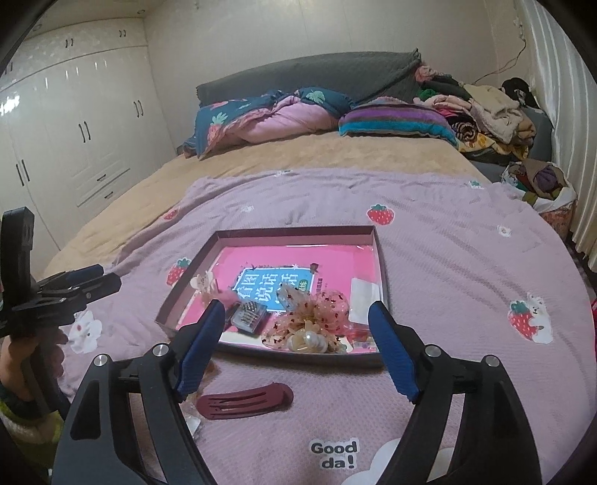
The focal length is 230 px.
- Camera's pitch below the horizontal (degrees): 36°
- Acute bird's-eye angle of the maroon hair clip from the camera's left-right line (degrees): 13°
